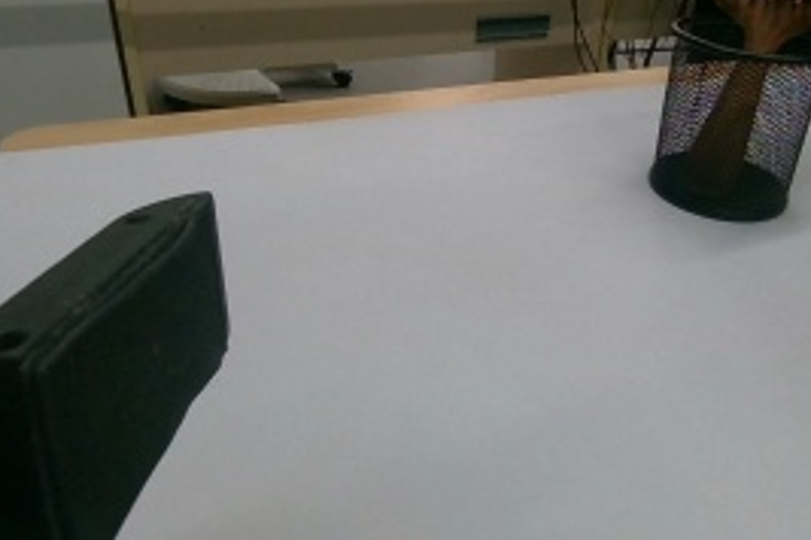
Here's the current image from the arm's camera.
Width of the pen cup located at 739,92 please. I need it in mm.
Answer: Approx. 75mm.
